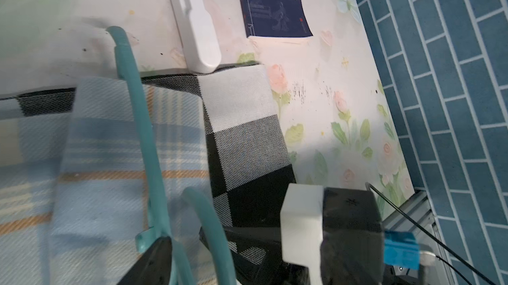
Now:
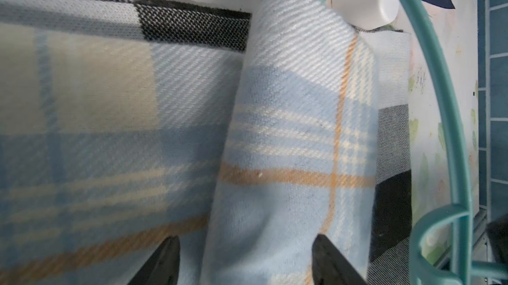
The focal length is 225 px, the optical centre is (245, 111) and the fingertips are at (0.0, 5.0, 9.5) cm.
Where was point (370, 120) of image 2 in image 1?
[183, 134]
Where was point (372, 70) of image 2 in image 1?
[183, 103]
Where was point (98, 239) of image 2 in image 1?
out of view
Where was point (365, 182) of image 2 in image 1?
[183, 174]
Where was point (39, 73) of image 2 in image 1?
out of view
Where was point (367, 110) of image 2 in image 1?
[177, 128]
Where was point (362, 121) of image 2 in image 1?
[173, 135]
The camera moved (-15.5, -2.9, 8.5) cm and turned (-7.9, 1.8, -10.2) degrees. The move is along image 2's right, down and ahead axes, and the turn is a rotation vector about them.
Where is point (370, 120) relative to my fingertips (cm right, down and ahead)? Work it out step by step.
In image 1: (183, 134)
Lens distortion: small
Without the rotation = (183, 134) rotated by (7.9, -1.8, 10.2) degrees = (175, 91)
Disparity in x = 175 - 370 = -195 px
Pixels from centre = 175 - 245 = -70 px
Depth = (focal length * move right - pixels from centre * move ahead) / disparity = (225 * (-15.5) - (-70) * 8.5) / (-195) = (-3487.5 - (-595)) / (-195) = -2892.5 / (-195) = 14.8 cm
Right of the camera = (x - centre x) * depth / focal length = (370 - 245) * 14.8 / 225 = 8.2 cm
Down from the camera = (y - centre y) * depth / focal length = (120 - 111) * 14.8 / 225 = 0.6 cm
Offset = (right, down, depth) - fingertips = (8.2, 0.6, 14.8) - (0.0, 5.0, 9.5) = (8.2, -4.4, 5.3) cm
If I closed now, would that point be between the fingertips? no
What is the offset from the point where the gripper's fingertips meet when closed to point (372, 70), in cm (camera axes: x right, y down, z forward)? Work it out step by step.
In image 1: (183, 103)
Lens distortion: small
Without the rotation = (183, 103) rotated by (7.9, -1.8, 10.2) degrees = (179, 60)
Disparity in x = 179 - 372 = -193 px
Pixels from centre = 179 - 245 = -66 px
Depth = (focal length * move right - pixels from centre * move ahead) / disparity = (225 * (-15.5) - (-66) * 8.5) / (-193) = (-3487.5 - (-561)) / (-193) = -2926.5 / (-193) = 15.2 cm
Right of the camera: about 8.6 cm
Down from the camera: about -2.6 cm
Offset = (right, down, depth) - fingertips = (8.6, -2.6, 15.2) - (0.0, 5.0, 9.5) = (8.6, -7.6, 5.7) cm
If I closed now, would that point be between the fingertips? no
